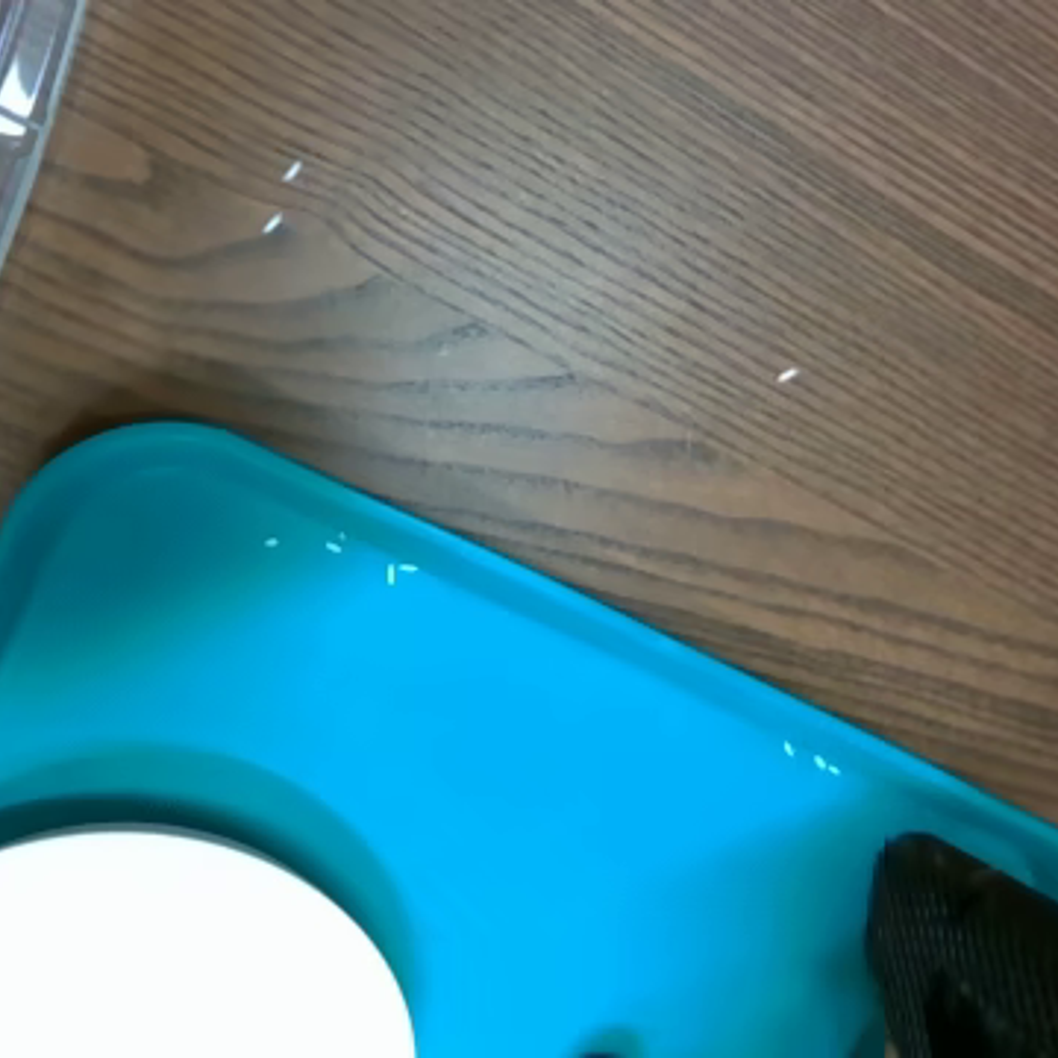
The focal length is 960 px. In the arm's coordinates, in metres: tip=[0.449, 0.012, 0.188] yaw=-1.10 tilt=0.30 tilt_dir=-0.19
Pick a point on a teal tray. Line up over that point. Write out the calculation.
Teal tray: pixel (254, 665)
Spot straight below the gripper: (292, 509)
Gap right in the picture: about -0.012 m
Gap up in the picture: about -0.048 m
Picture right, in the arm's axes = (cos(yaw), sin(yaw)) = (cos(-1.10), sin(-1.10)) = (0.454, -0.891)
Picture up, in the arm's axes = (-sin(yaw), cos(yaw)) = (0.891, 0.454)
Move = gap right * picture right + gap up * picture up = -0.012 * (0.454, -0.891) + (-0.048) * (0.891, 0.454) = (-0.048, -0.011) m
Target = tip + move = (0.449, 0.012) + (-0.048, -0.011) = (0.401, 0.001) m
Distance to move = sqrt((-0.048)^2 + (-0.011)^2) = 0.049 m
Lined up before moving (within 0.02 m)? 0.049 >= 0.02, so no
